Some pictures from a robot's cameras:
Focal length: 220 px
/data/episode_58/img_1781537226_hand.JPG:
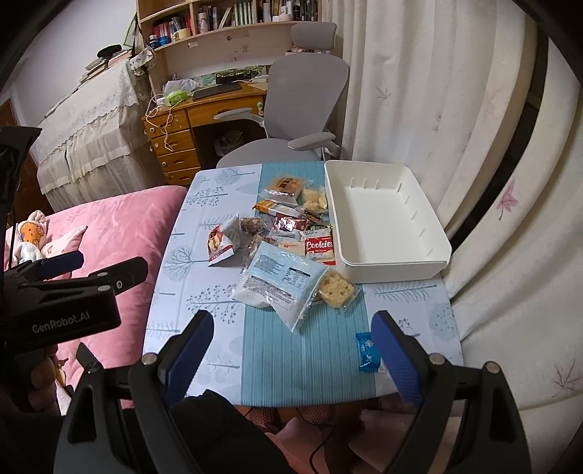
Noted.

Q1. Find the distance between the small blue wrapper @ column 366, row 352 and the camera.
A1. ~34.3 cm

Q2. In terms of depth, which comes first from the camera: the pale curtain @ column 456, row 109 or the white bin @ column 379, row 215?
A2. The pale curtain

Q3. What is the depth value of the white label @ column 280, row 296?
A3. ~38.1 cm

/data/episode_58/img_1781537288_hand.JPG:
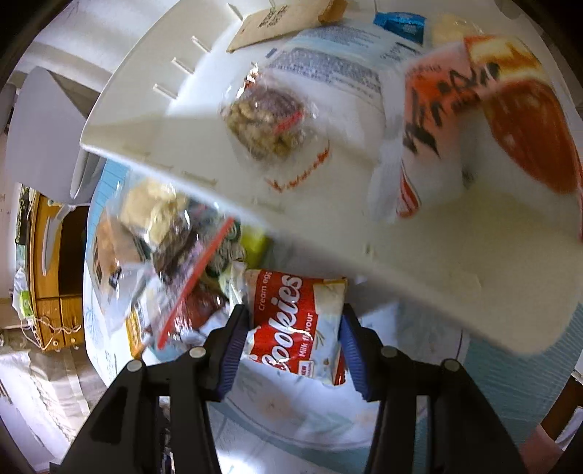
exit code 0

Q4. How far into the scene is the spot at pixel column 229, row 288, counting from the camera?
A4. ~11.5 cm

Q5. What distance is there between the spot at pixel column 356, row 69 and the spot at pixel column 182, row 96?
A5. ~17.4 cm

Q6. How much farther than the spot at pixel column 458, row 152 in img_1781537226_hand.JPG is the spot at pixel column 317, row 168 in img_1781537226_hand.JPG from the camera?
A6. ~35.8 cm

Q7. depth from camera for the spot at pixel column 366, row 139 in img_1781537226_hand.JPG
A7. ~67.5 cm

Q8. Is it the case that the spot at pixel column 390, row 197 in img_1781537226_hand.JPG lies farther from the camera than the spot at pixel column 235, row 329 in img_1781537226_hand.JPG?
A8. Yes

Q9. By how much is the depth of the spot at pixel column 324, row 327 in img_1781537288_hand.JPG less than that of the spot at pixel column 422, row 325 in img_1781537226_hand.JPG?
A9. 28.2 cm

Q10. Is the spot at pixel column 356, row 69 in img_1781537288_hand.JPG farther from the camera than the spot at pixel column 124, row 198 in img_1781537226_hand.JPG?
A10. No

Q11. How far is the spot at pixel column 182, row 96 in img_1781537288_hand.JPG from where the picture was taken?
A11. ~16.7 cm

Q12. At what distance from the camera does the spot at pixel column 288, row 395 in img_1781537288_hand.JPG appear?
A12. ~13.7 cm

